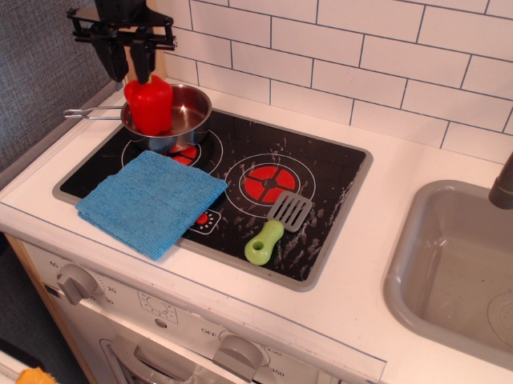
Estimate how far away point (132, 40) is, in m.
0.46
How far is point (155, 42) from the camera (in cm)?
45.0
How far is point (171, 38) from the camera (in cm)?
44.8
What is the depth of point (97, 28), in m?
0.45
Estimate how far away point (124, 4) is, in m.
0.42
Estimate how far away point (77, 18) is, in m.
0.45
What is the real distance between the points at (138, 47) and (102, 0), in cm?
4.9
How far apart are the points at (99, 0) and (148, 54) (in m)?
0.06
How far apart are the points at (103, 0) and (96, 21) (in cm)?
2.5
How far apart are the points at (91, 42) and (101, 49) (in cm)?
1.7
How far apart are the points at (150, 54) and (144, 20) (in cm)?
3.1
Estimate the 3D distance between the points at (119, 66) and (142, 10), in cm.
6.4
